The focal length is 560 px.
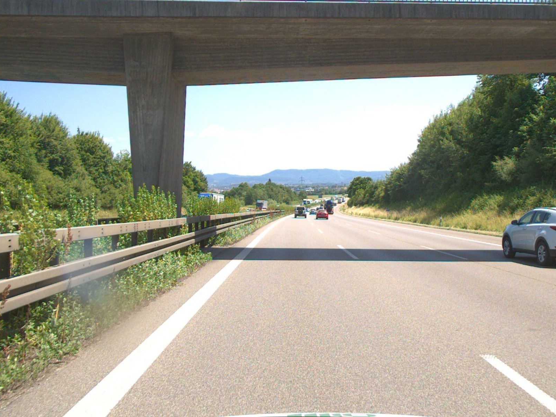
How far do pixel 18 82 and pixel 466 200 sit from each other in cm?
4991

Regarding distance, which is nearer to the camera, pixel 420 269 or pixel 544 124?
pixel 420 269

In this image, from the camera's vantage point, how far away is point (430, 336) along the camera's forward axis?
6.77 meters

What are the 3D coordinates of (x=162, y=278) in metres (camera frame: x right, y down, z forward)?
(-2.13, 1.24, 10.47)

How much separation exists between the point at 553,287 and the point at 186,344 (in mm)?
8373

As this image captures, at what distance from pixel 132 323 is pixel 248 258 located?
983 cm

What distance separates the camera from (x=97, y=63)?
17.6 metres

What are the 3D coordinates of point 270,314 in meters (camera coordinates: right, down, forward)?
(-0.10, 1.48, 8.22)

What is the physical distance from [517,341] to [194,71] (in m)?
13.9

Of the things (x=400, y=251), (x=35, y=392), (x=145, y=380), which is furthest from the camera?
(x=400, y=251)

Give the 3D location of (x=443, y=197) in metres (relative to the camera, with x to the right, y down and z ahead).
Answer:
(21.81, -1.43, 73.05)

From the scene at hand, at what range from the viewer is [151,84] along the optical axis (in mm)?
17273

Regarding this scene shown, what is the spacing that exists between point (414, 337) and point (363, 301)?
2635 millimetres

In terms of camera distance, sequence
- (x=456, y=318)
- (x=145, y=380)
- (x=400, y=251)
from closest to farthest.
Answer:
1. (x=145, y=380)
2. (x=456, y=318)
3. (x=400, y=251)

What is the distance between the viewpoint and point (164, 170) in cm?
1756

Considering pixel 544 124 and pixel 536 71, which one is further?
pixel 544 124

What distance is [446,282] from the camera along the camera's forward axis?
12006mm

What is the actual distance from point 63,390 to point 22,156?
56935mm

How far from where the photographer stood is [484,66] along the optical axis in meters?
19.4

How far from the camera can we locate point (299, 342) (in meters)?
6.57

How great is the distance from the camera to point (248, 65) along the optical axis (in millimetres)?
18062

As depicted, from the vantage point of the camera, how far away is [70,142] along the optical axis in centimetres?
6879

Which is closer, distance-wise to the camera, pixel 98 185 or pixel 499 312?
pixel 499 312
